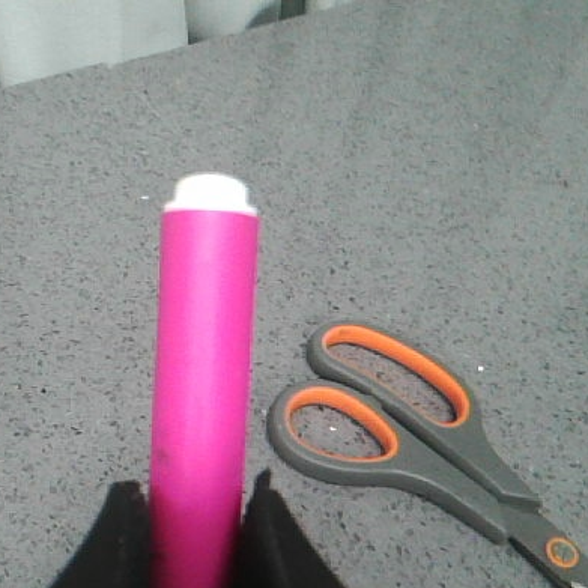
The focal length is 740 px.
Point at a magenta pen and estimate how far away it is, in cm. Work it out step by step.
Position in the image: (208, 229)
Edge pixels: (153, 446), (244, 450)
Apparent span = sqrt((244 - 153)^2 + (450 - 446)^2) = 91 px
Physical span ≈ 1.3 cm
Depth = focal length * physical span / apparent span = 740 * 1.3 / 91 = 10.6 cm
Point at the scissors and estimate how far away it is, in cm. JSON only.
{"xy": [439, 459], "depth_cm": 27.3}
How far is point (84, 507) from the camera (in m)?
0.262
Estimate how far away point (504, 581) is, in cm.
25.6
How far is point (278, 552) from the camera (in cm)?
9.1
